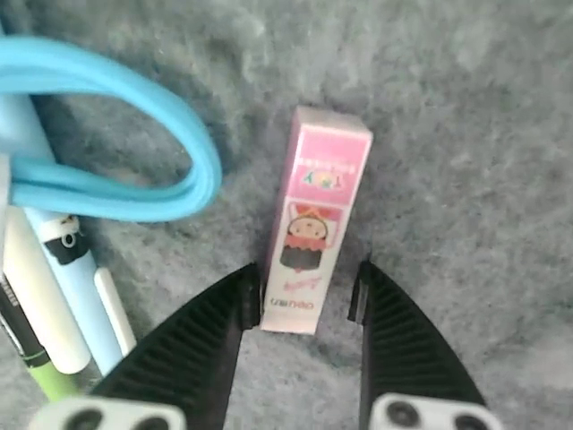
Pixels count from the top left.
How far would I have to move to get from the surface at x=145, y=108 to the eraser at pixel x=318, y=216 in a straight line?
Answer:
about 53 mm
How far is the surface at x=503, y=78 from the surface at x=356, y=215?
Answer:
about 56 mm
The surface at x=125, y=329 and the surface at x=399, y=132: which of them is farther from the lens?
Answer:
the surface at x=125, y=329
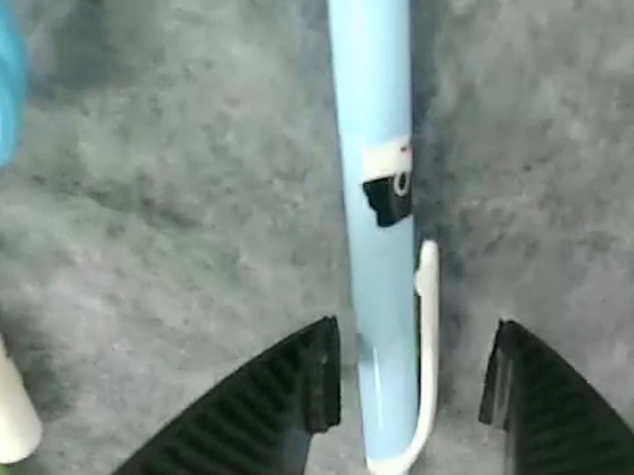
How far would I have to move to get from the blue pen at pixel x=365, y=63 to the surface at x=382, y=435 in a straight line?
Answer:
about 74 mm
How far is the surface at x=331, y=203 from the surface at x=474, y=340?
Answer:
about 39 mm
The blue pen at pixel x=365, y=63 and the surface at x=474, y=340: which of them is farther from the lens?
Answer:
the surface at x=474, y=340
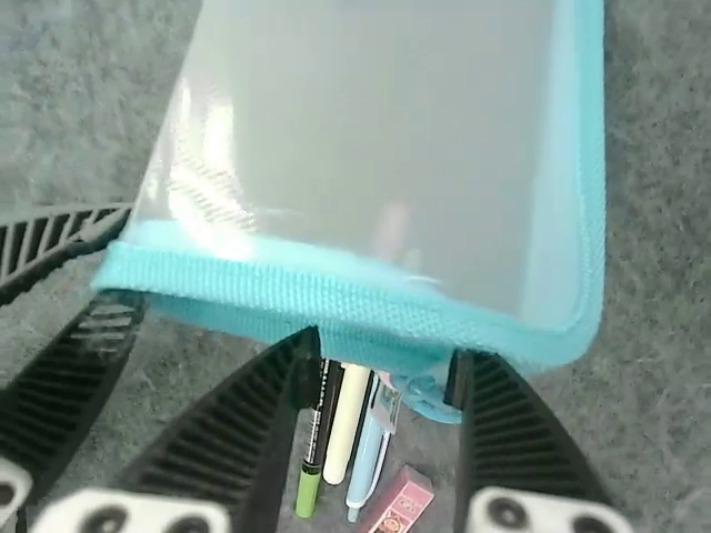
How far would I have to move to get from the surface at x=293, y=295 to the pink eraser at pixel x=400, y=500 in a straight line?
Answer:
about 180 mm
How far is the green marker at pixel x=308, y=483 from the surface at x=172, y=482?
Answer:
about 190 mm
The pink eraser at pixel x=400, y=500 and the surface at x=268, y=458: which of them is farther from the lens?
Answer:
the pink eraser at pixel x=400, y=500
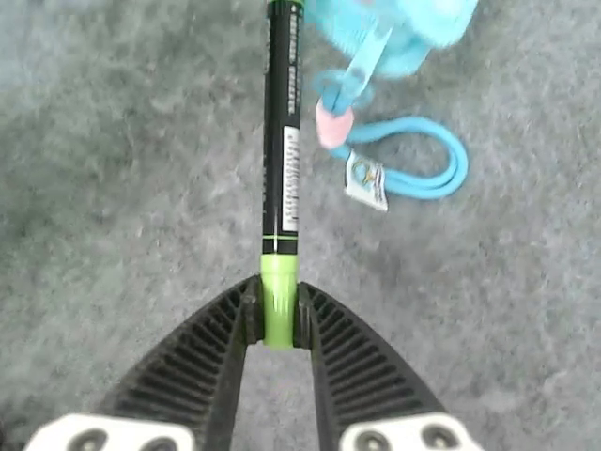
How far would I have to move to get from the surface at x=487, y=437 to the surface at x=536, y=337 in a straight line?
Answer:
about 66 mm
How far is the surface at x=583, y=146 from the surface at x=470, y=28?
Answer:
about 105 mm
